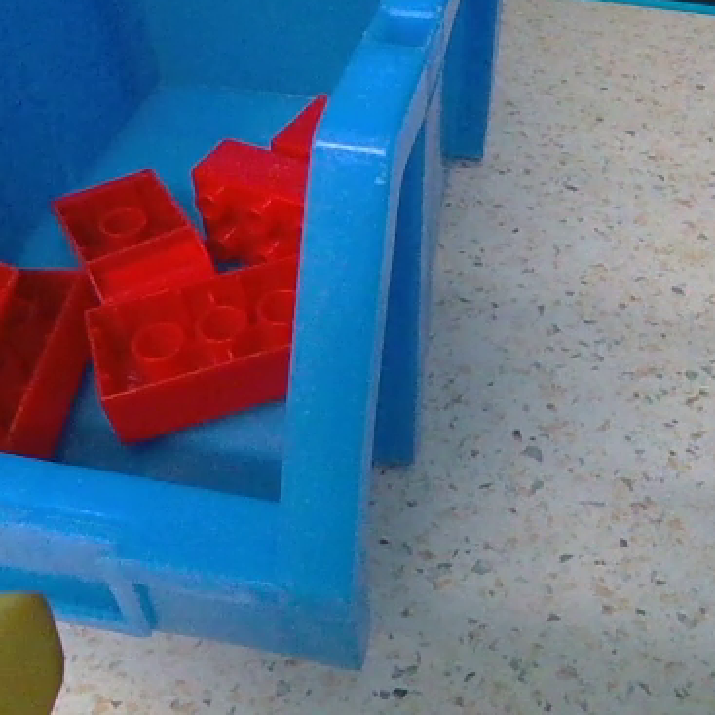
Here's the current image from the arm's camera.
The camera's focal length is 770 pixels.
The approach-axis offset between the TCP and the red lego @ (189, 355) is 102mm.
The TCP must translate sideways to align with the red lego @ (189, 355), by 61mm left.
